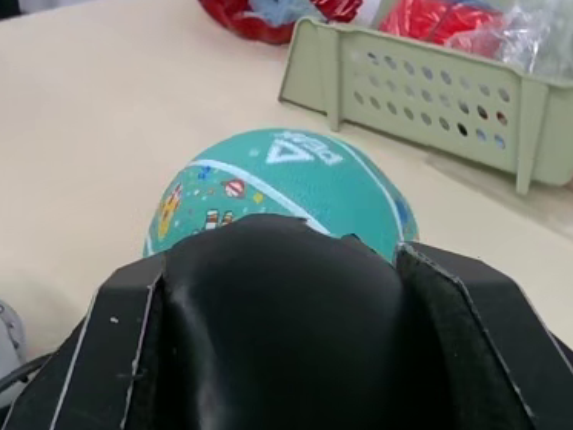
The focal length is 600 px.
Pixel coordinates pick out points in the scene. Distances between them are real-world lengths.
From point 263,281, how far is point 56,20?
84.7cm

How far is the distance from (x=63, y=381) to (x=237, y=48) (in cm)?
77.1

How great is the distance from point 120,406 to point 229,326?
0.058 ft

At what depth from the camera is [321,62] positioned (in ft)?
2.087

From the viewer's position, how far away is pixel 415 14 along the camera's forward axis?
74.6 cm

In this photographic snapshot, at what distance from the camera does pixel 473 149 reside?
608 millimetres

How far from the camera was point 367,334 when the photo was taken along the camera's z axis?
2.98 inches

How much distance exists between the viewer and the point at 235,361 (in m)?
0.070

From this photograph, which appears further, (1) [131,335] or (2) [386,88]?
(2) [386,88]

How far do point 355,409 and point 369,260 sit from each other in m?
0.025

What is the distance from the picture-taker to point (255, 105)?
2.253 ft

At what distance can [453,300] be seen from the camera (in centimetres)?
7.6

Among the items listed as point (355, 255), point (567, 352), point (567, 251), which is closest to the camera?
point (567, 352)

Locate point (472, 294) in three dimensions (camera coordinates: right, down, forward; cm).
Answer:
(2.2, 1.0, 7.4)

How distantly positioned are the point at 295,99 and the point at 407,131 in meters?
0.131

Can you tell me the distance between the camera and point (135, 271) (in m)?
0.083

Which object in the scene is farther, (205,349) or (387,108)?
(387,108)

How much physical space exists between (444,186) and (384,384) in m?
0.553

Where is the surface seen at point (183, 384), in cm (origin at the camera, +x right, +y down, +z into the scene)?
(-1.2, 2.1, 7.2)

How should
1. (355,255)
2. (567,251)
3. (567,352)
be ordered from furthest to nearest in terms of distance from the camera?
(567,251) > (355,255) > (567,352)

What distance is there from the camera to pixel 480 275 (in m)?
0.078

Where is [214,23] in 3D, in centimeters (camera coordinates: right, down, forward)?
(-10.2, -26.9, 84.8)
